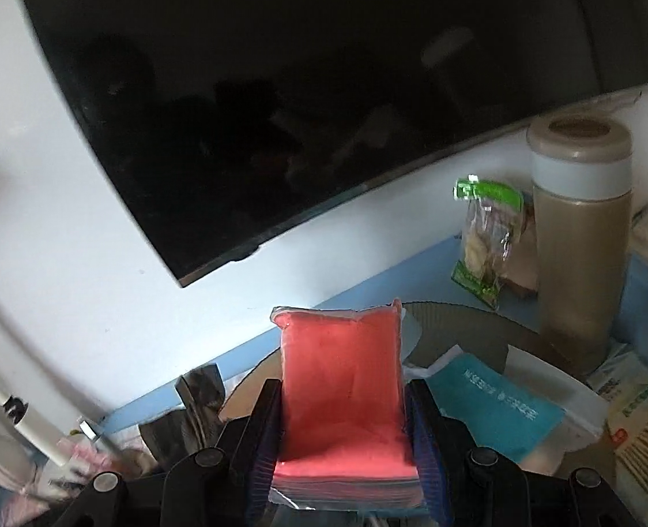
[INFO] depth order the beige canister at pixel <580, 236> vs the large dark TV at pixel <338, 63> - farther: the large dark TV
[INFO] depth reading for the teal packet at pixel <499, 412>: 18 centimeters
[INFO] straight-line distance the large dark TV at pixel <338, 63> to the beige canister at pixel <580, 236>: 21 centimeters
[INFO] the green-topped snack bag at pixel <488, 236> z distance from camera: 35 centimeters
[INFO] the bow at pixel <199, 406> distance to camera: 16 centimeters
